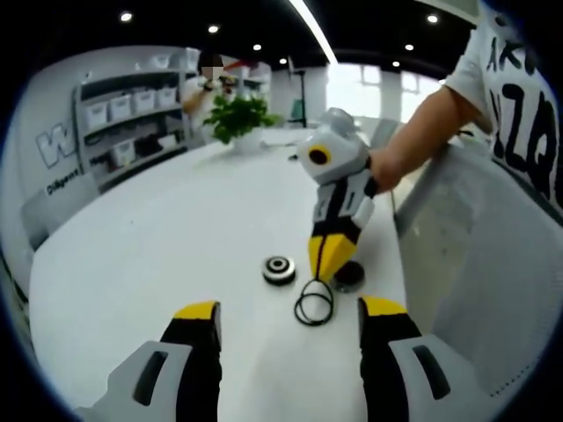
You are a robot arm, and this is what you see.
(1) The point at (174, 222) vs the point at (310, 156): how much deeper into the scene is the first? Round it. Tell me briefly.
Solution: Approximately 14 cm.
(2) What distance is the point at (161, 114) from the camera at? Round it. Answer in a sentence.
Solution: The point at (161, 114) sits about 184 cm away.
(3) I want to know how far the point at (259, 369) is from the camera. Round it. Answer in a sentence.
Solution: I'd say 13 cm.
(4) If you measured straight from the point at (310, 156) to the point at (259, 369) with a ruler, what would you get? Round it. Tell me briefly.
Solution: Approximately 24 cm.
